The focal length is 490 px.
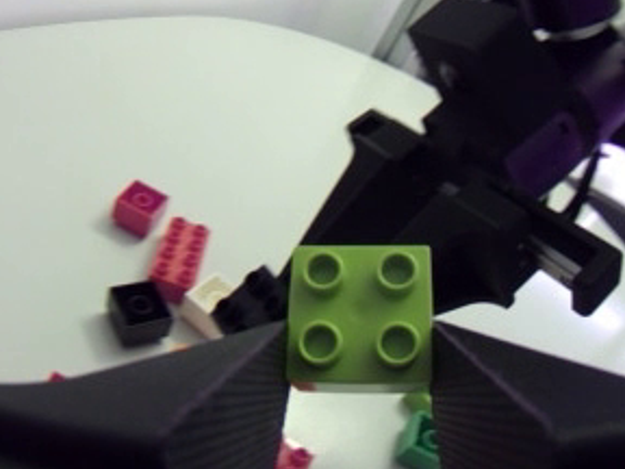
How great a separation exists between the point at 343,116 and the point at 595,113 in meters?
0.494

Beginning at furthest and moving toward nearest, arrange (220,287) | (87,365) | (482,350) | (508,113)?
(220,287)
(87,365)
(508,113)
(482,350)

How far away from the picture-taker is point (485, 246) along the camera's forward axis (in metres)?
0.162

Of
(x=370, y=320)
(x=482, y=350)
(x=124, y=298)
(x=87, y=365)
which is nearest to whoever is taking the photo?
(x=482, y=350)

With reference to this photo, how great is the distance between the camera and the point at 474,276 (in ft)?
0.586

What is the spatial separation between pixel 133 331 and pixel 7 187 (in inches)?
6.43

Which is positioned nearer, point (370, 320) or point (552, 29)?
point (370, 320)

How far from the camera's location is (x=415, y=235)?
0.180 metres

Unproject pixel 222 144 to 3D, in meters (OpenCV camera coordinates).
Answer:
(-0.092, -0.090, 0.487)

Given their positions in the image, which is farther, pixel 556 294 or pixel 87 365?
pixel 556 294

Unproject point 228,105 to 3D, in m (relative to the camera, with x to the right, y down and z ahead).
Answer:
(-0.098, -0.148, 0.552)

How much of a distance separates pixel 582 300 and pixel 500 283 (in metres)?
0.033

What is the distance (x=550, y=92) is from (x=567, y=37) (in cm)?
4.5

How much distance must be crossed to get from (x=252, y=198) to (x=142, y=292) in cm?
17.0

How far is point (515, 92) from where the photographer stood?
0.168 metres

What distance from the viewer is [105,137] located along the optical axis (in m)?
0.411

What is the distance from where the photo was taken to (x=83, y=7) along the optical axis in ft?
1.886

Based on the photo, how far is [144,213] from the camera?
0.334 meters

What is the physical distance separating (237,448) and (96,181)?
34.5cm

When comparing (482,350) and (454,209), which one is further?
(454,209)

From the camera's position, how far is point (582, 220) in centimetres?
80.7

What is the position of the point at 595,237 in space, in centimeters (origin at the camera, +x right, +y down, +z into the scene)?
(9.9, 0.2, 15.2)

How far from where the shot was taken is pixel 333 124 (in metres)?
0.635
